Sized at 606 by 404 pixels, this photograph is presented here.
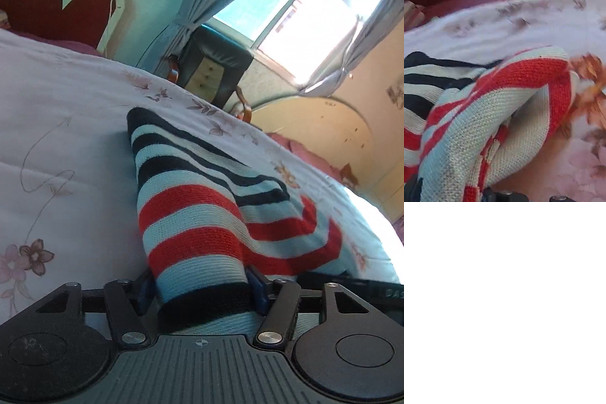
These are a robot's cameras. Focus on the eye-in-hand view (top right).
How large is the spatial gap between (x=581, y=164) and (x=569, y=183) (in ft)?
0.065

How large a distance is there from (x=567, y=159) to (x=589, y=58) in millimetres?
133

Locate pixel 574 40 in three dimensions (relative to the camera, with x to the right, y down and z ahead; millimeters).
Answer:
(92, -78, 306)

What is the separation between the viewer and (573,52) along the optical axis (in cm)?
29.2

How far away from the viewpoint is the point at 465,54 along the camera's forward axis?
0.391m

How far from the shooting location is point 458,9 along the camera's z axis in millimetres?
1473

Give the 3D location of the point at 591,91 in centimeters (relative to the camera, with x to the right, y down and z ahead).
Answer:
(8.8, -1.1, 24.0)

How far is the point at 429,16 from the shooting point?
1610mm

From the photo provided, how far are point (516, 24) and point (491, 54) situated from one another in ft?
0.264

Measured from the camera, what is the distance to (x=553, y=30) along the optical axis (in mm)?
340

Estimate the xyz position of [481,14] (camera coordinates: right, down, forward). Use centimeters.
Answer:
(-4.1, -17.2, 46.8)

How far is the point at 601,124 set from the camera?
20.6 centimetres

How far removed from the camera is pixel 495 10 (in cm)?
45.2

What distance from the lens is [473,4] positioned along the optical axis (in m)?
1.427

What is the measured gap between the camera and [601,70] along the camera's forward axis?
25.6 centimetres

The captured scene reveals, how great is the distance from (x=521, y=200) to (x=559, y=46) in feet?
0.829
